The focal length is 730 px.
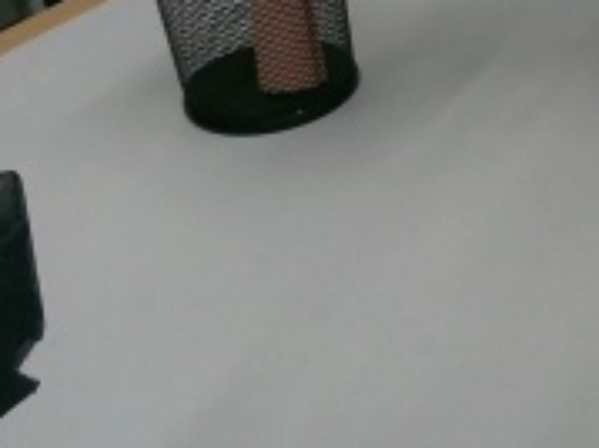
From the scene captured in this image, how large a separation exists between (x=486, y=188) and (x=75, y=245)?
0.153 m

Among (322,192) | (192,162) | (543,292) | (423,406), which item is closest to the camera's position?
(423,406)

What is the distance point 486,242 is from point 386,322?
47 millimetres

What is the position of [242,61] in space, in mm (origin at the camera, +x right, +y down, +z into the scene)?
(-23, -67, 303)

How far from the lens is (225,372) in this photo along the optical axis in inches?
8.26

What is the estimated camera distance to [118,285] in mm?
250

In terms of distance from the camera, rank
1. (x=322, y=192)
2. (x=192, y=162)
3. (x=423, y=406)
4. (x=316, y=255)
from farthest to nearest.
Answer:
(x=192, y=162) → (x=322, y=192) → (x=316, y=255) → (x=423, y=406)

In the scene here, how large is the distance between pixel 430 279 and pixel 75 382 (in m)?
0.112

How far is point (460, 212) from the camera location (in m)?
0.251

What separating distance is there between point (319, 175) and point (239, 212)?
3.6 cm

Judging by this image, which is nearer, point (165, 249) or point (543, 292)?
point (543, 292)

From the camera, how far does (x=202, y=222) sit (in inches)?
10.72

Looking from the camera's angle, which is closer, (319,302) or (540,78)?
(319,302)

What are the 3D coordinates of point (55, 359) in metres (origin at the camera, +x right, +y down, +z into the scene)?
(-0.076, 0.042, 0.227)

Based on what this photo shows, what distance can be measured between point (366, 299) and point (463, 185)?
6.7 cm

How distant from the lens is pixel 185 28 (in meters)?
0.299

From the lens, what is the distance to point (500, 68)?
0.329m

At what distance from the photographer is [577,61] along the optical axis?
323mm

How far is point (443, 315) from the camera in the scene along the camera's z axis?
21.3cm

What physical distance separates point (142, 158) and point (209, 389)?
0.142m

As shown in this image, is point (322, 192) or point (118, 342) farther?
point (322, 192)

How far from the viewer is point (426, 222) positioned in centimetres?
24.9

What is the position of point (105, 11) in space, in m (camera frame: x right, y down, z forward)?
(-0.128, -0.141, 0.486)
